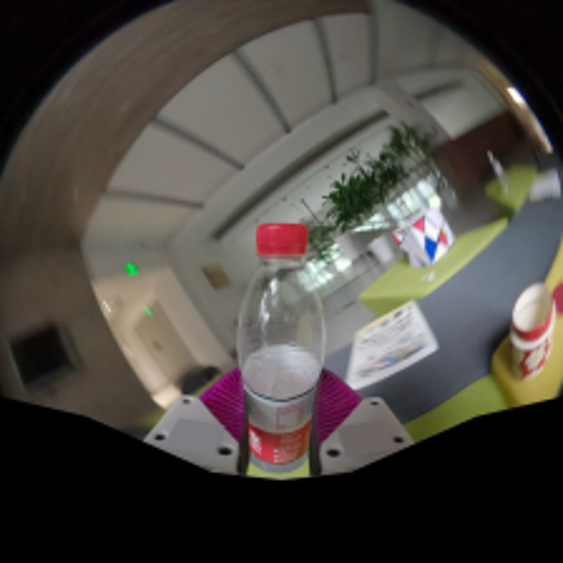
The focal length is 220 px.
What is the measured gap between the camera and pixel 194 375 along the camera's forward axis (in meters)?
1.495

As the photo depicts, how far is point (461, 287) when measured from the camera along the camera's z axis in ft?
1.641

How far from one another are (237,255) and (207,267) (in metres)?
1.912

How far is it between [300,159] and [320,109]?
6.664 feet

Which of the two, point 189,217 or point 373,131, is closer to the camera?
point 189,217

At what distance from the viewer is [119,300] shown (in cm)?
302.7

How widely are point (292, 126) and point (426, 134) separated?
104.45 inches

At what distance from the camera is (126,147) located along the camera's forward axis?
5.314 ft

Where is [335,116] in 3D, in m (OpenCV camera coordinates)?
(1.196, -3.647, 3.761)

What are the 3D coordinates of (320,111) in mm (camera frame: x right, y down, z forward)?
(773, -3378, 3369)

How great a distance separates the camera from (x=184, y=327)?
4.527m

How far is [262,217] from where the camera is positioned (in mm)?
7517

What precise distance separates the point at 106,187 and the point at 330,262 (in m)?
5.750

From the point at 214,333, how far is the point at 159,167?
356.6 centimetres

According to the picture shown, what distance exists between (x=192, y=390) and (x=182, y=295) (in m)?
3.475

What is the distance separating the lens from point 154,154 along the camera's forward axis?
2.190 meters

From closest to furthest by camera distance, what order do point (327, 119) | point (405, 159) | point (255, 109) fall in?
point (255, 109)
point (405, 159)
point (327, 119)

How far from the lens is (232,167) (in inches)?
149.22

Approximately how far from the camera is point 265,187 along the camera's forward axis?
5.935 metres

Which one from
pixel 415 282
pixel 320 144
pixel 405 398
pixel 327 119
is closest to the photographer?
pixel 405 398

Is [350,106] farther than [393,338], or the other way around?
[350,106]

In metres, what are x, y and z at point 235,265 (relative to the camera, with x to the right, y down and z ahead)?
(-1.515, -0.506, 7.023)
